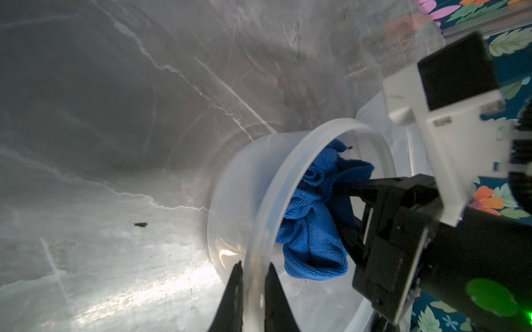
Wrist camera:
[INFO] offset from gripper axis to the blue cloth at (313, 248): 4.0cm right, 2.2cm down.
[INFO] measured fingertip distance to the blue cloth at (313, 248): 5.6cm.
